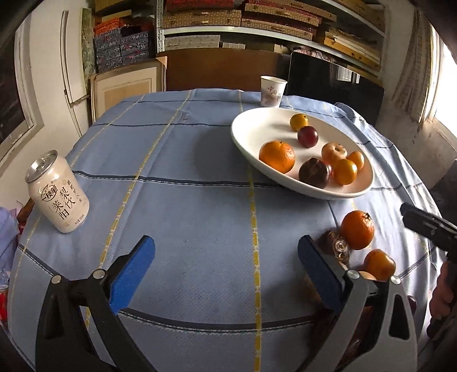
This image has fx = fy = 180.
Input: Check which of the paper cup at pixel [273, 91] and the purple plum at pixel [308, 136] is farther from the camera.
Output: The paper cup is further.
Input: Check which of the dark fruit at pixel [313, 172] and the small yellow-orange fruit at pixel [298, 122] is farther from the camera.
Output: The small yellow-orange fruit is further.
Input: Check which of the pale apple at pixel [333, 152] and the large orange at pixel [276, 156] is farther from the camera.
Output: The pale apple is further.
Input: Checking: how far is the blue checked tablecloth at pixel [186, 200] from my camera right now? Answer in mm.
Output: Approximately 202 millimetres.
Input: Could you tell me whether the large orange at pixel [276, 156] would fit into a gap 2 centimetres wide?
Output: no
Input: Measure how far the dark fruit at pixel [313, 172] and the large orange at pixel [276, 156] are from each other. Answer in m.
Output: Estimated: 0.050 metres.
